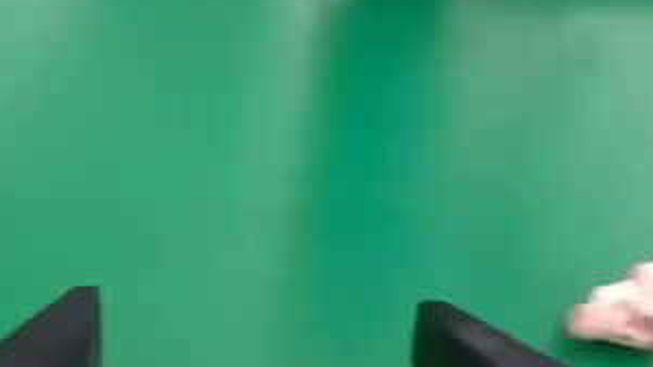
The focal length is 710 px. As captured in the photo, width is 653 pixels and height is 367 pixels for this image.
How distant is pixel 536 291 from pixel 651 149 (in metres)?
0.10

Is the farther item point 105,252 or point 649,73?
point 649,73

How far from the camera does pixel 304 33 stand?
300 mm

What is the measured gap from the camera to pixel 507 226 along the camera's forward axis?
0.24 metres

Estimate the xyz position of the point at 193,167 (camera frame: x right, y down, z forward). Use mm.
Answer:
(-44, -5, 228)

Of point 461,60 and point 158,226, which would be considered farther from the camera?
point 461,60

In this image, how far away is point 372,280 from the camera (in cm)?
20.8

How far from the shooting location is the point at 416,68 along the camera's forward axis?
297 millimetres

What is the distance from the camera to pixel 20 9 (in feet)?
0.89

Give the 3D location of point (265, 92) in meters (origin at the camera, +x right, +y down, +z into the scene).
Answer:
(-0.024, -0.034, 0.264)

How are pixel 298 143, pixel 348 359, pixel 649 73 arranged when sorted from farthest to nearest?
1. pixel 649 73
2. pixel 298 143
3. pixel 348 359

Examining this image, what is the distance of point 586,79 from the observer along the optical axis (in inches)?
12.44

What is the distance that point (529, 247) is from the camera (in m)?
0.23

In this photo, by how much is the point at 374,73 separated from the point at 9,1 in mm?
152

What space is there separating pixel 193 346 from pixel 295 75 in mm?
131

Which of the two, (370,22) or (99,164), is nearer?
(99,164)

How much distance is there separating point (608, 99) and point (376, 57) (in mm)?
93

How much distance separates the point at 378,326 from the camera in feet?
0.64

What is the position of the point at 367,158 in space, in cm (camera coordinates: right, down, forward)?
(1.3, -0.8, 24.9)

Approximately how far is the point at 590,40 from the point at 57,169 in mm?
245

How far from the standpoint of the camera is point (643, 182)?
27.1 cm

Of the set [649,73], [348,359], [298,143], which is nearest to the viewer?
[348,359]

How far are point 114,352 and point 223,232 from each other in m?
0.05
